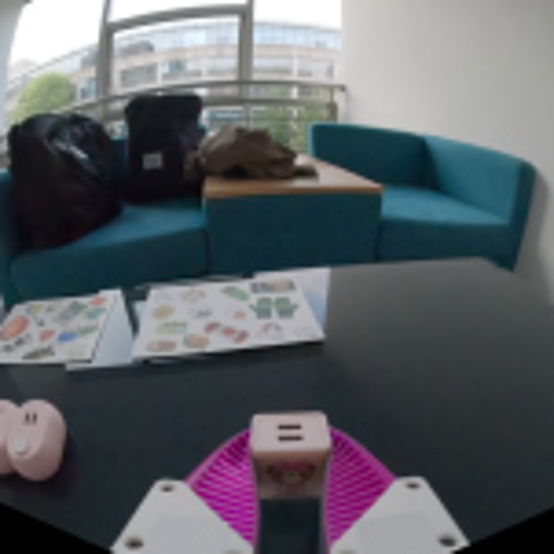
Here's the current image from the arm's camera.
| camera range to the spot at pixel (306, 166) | 87.9 centimetres. |
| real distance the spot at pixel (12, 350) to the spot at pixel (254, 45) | 290.0 centimetres. |
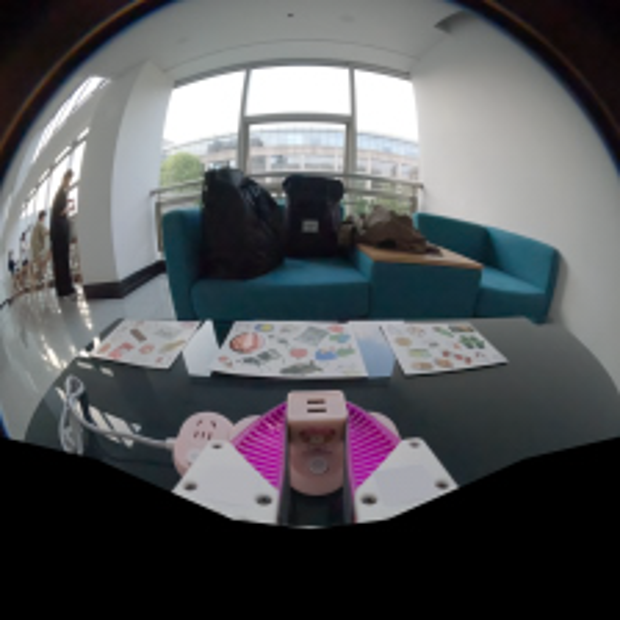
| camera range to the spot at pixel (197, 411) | 23.3 centimetres. |
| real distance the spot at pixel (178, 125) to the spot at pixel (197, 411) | 360.2 centimetres. |
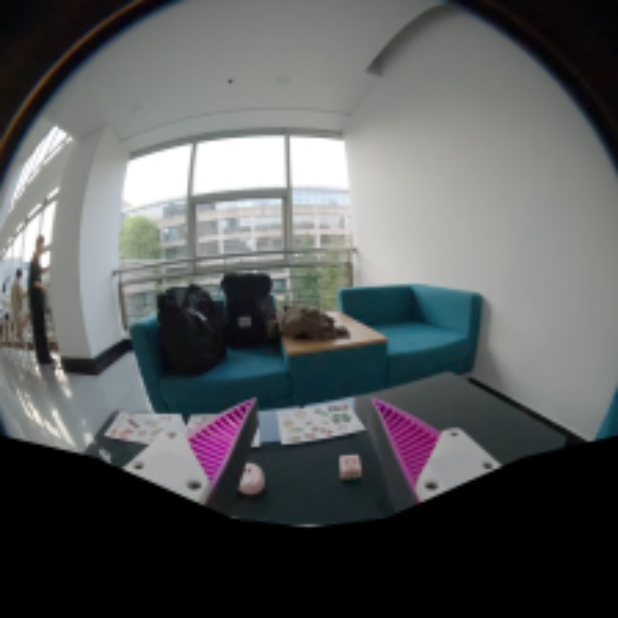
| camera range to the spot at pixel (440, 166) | 129.6 centimetres. |
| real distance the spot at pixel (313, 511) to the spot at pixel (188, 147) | 385.7 centimetres. |
